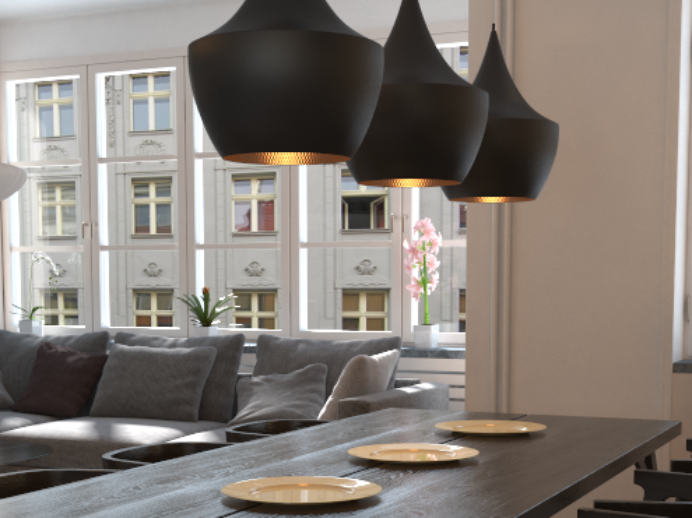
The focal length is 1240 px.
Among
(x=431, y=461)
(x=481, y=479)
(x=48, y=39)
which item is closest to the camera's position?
(x=481, y=479)

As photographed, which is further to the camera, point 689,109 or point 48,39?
point 48,39

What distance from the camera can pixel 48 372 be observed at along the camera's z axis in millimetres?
6812

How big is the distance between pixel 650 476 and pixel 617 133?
2.56 m

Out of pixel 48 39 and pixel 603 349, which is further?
pixel 48 39

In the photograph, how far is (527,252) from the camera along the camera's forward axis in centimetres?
556

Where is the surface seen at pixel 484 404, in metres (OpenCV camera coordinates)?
(0.64, 0.66, 5.63)

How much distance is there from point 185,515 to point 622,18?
364cm

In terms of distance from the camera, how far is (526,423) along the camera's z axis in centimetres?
400

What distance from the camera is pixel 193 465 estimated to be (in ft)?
10.4

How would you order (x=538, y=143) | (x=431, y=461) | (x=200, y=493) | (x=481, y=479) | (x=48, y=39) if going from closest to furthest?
(x=200, y=493)
(x=481, y=479)
(x=431, y=461)
(x=538, y=143)
(x=48, y=39)

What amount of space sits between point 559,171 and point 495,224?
1.19 feet

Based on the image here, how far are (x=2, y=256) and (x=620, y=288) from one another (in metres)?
4.29

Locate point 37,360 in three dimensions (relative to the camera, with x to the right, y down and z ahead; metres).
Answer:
(-1.73, 0.57, 6.94)

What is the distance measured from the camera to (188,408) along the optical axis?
20.9 ft

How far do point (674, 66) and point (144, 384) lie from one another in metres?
3.09

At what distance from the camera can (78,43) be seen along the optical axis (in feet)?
25.5

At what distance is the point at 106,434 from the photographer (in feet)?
19.4

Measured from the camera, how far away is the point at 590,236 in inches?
214

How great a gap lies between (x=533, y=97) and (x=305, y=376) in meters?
1.76

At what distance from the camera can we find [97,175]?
7.69m

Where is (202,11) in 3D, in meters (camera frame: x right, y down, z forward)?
(-0.83, -1.42, 7.39)

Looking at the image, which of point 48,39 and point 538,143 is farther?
point 48,39
